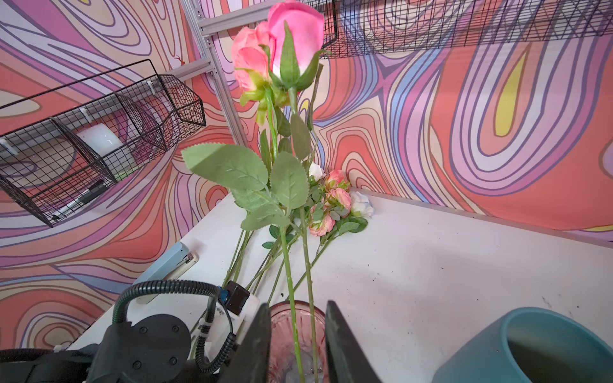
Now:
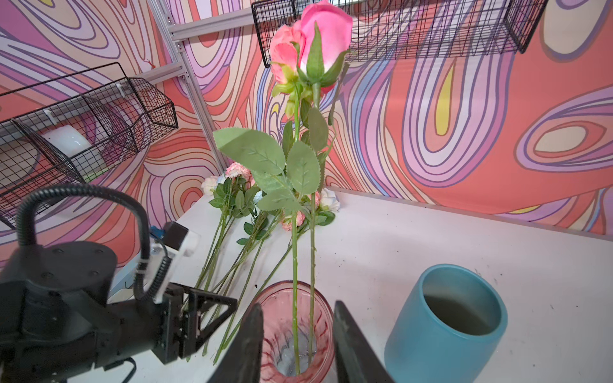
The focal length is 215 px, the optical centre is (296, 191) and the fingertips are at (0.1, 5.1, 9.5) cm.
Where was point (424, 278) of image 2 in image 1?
[509, 322]
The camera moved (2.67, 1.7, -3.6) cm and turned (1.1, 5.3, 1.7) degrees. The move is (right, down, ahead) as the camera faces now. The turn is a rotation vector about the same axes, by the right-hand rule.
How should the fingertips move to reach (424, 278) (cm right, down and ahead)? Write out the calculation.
Match in image 1: (509, 322)
Lens distortion: small
Without the rotation = (509, 322) rotated by (-1.1, -5.3, -1.7) degrees = (478, 311)
Shift in x = 478 − 424 = 54 px
Pixels from centre = 478 − 296 = 182 px
Depth = (focal length × move right − pixels from centre × move ahead) / shift = (215 × 2.67 − 182 × (-3.6)) / 54 = (574.05 − (-655.2)) / 54 = 1229.25 / 54 = 22.8 cm
Right of the camera ≈ 13.7 cm
Down from the camera ≈ 8.7 cm
From the fingertips = (right, down, depth) − fingertips = (13.7, 8.7, 22.8) − (0.1, 5.1, 9.5) = (13.6, 3.6, 13.3) cm
Between the fingers? no
